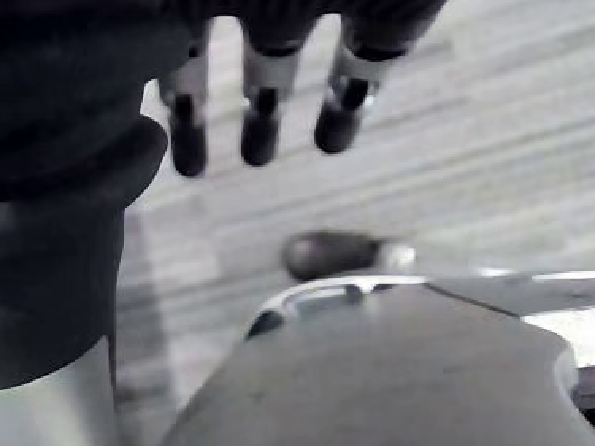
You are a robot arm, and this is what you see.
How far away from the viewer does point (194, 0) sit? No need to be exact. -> 8 centimeters
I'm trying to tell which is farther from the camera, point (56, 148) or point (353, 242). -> point (353, 242)
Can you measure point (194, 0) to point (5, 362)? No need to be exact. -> 7 centimeters
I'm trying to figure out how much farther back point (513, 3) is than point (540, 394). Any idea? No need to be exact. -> 50 centimeters
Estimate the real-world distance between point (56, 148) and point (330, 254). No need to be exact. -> 55 centimeters
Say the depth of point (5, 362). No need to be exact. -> 7 centimeters
